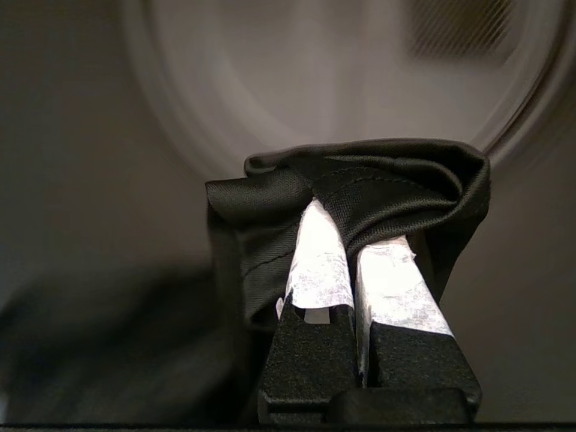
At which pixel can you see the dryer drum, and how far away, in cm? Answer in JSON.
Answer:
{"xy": [311, 77], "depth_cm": 66.0}

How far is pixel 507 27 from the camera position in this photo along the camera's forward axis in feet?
1.770

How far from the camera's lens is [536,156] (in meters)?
0.579

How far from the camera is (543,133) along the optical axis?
566 mm

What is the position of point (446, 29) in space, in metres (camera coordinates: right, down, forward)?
(0.235, -0.277, 0.568)

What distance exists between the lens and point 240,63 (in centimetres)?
67.1

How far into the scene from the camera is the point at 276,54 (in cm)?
65.8

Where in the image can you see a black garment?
(347,185)

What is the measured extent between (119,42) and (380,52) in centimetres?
39.4

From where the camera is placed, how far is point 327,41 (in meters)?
0.630

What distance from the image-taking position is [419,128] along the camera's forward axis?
64.0cm

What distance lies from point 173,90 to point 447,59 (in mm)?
439

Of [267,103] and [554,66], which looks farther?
[267,103]

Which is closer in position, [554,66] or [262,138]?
[554,66]

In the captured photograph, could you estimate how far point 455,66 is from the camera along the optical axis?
589 millimetres

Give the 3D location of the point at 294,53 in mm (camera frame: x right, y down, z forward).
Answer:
(12, -269, 651)

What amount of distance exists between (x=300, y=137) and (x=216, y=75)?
17.6 cm

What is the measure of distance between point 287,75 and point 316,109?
74 millimetres
